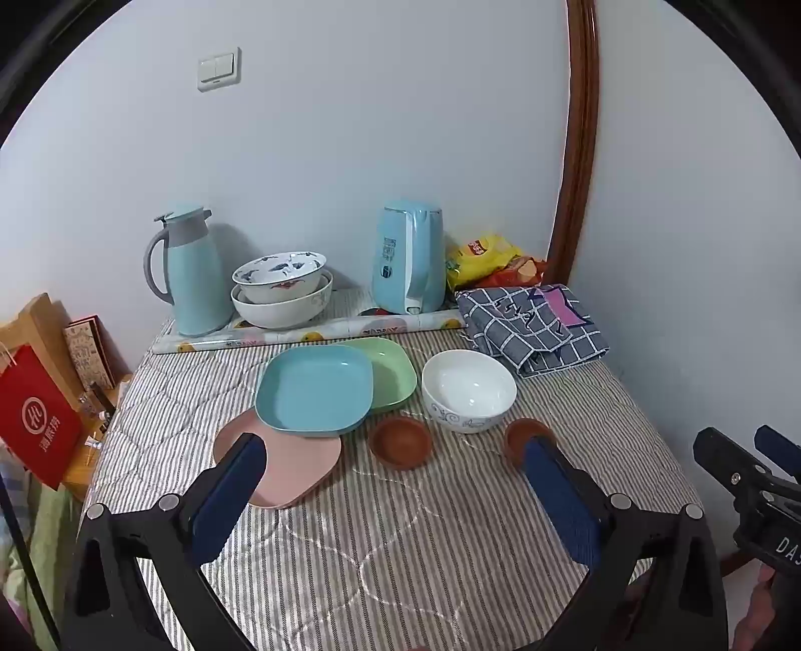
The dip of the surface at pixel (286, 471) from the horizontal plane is 6°.
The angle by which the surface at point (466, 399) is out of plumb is 60°.
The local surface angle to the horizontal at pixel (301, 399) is 7°.
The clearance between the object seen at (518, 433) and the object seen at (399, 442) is 8.6 centimetres.
